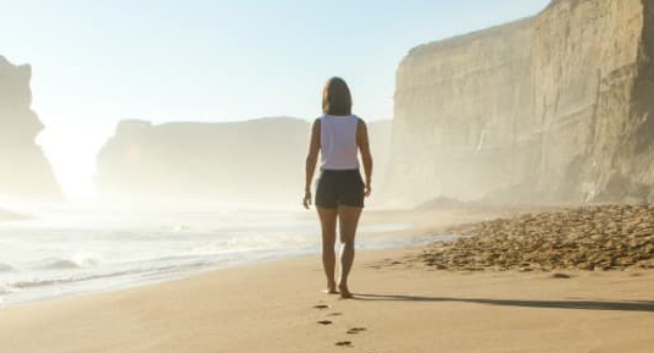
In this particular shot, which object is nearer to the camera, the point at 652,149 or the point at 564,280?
the point at 564,280

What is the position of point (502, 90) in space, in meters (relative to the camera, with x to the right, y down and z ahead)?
(15.44, -7.52, 63.22)

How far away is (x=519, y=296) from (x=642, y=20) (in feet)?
85.5

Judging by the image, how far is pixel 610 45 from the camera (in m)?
32.6

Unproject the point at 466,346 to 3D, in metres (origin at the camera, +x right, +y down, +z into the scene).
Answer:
(0.70, 0.84, 3.64)

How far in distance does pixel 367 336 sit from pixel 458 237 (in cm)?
985

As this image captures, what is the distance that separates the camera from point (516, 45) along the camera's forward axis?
203 ft

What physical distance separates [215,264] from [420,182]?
64566mm

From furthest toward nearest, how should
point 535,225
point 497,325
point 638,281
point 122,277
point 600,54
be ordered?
point 600,54
point 535,225
point 122,277
point 638,281
point 497,325

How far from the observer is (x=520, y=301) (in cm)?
515

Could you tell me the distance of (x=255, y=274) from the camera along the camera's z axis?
8.76m

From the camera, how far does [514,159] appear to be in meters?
57.9

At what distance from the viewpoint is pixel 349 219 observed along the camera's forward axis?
632cm

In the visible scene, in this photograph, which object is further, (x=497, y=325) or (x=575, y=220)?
(x=575, y=220)

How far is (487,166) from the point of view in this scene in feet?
206

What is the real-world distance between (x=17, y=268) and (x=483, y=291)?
8.77m

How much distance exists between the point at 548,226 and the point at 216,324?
978 centimetres

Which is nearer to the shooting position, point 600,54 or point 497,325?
point 497,325

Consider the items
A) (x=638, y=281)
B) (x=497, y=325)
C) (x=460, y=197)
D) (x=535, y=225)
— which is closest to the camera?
(x=497, y=325)

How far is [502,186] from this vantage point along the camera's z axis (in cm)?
5858

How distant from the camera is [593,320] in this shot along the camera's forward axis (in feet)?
13.3

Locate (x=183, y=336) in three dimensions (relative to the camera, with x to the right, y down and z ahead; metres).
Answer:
(-0.87, 0.98, 4.74)

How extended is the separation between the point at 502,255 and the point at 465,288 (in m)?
2.69
